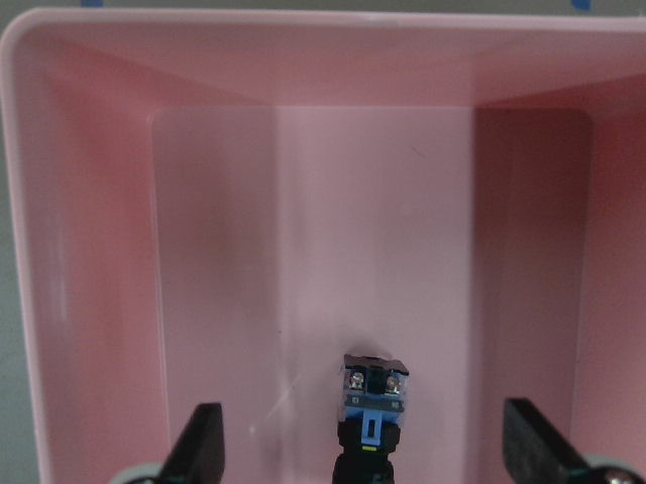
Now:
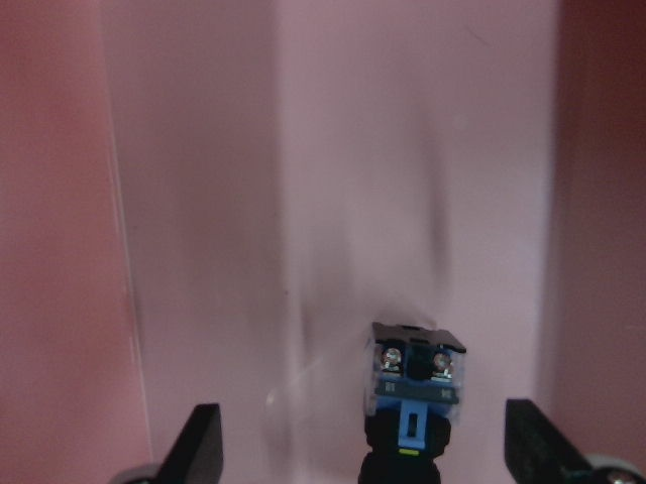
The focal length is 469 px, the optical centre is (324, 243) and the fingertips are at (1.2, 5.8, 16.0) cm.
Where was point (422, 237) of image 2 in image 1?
[381, 292]
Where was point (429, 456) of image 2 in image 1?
[384, 451]
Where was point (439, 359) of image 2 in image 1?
[390, 380]
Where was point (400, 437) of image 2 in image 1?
[362, 437]
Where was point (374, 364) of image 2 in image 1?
[344, 385]
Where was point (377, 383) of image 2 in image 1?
[346, 398]
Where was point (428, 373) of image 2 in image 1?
[382, 390]
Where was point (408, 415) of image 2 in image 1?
[368, 421]
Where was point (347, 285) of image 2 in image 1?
[326, 328]
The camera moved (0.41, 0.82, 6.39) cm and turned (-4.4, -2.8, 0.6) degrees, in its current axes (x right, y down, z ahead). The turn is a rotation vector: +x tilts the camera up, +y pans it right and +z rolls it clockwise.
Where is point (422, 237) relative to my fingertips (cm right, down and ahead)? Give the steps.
Match in image 1: (381, 292)
Lens distortion: small
With the camera's turn undone = (381, 292) rotated by (4.4, 2.8, -0.6) degrees = (404, 255)
Parallax in x = 404 - 422 = -18 px
Pixels from centre = 404 - 324 = 80 px
Depth = (focal length · move right - pixels from centre · move ahead) / parallax = (469 · 0.41 - 80 · 6.39) / (-18) = (192.29 - 511.2) / (-18) = -318.91 / (-18) = 17.7 cm
Right of the camera = (x - centre x) · depth / focal length = (422 - 324) · 17.7 / 469 = 3.7 cm
Down from the camera = (y - centre y) · depth / focal length = (237 - 243) · 17.7 / 469 = -0.2 cm
Offset = (right, down, depth) - fingertips = (3.7, -0.2, 17.7) - (1.2, 5.8, 16.0) = (2.5, -6.0, 1.7) cm
Between the fingers? no
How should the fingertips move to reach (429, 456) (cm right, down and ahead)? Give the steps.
Match in image 1: (384, 451)
Lens distortion: small
With the camera's turn undone = (384, 451) rotated by (4.4, 2.8, -0.6) degrees = (407, 410)
Parallax in y = 410 - 456 = -46 px
Pixels from centre = 410 - 243 = 167 px
Depth = (focal length · move down - pixels from centre · move ahead) / parallax = (469 · 0.82 - 167 · 6.39) / (-46) = (384.58 - 1067.13) / (-46) = -682.55 / (-46) = 14.8 cm
Right of the camera = (x - centre x) · depth / focal length = (429 - 324) · 14.8 / 469 = 3.3 cm
Down from the camera = (y - centre y) · depth / focal length = (456 - 243) · 14.8 / 469 = 6.7 cm
Offset = (right, down, depth) - fingertips = (3.3, 6.7, 14.8) - (1.2, 5.8, 16.0) = (2.1, 0.9, -1.2) cm
Between the fingers? maybe
